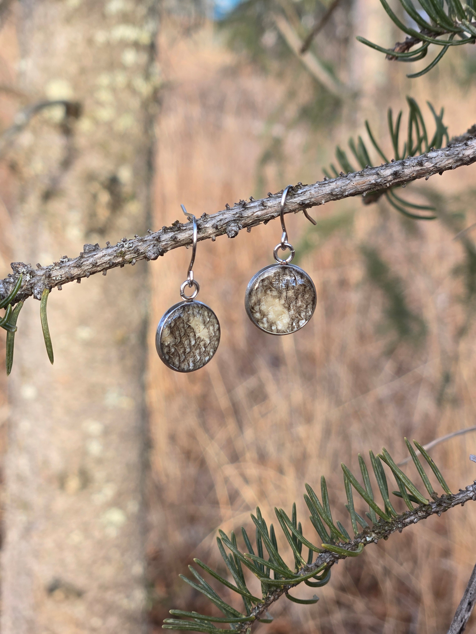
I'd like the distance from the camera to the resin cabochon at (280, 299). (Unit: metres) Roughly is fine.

0.15 metres

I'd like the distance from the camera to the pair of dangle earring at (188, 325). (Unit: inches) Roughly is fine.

6 inches

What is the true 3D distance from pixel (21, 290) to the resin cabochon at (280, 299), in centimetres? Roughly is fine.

5 centimetres

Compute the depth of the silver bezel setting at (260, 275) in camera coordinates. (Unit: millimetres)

147 millimetres

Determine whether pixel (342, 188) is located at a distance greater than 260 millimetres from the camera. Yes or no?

no

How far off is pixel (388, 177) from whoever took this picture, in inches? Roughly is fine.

5 inches

